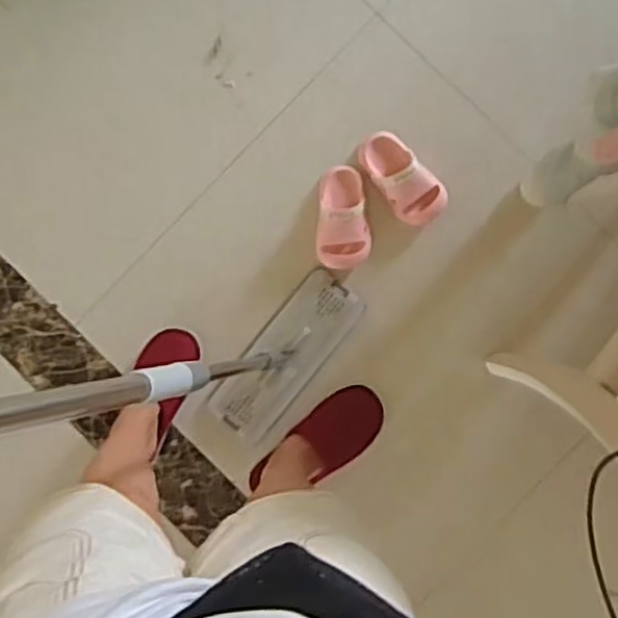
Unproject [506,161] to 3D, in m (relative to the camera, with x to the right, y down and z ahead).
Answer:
(0.353, -0.266, 1.282)

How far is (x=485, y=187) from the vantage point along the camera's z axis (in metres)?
1.295

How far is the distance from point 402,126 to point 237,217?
0.344m

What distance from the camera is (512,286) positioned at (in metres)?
1.331

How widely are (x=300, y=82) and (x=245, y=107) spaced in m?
0.112

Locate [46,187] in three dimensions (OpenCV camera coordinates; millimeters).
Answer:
(-505, -236, 1386)

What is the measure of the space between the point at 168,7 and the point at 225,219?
406mm

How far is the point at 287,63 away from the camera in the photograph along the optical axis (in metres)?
1.313

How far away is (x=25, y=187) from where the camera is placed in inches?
54.68

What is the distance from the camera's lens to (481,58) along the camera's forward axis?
1307mm

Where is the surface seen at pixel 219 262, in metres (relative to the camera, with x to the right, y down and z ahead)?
(-0.166, -0.089, 1.344)

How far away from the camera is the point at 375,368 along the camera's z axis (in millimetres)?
1342

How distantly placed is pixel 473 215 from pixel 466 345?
9.30 inches

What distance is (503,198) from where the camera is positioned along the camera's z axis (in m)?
1.292

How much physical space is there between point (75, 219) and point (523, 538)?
3.246 ft

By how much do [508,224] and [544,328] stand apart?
0.196 m

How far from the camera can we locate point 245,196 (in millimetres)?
1320

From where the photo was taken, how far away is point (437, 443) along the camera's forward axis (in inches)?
52.72
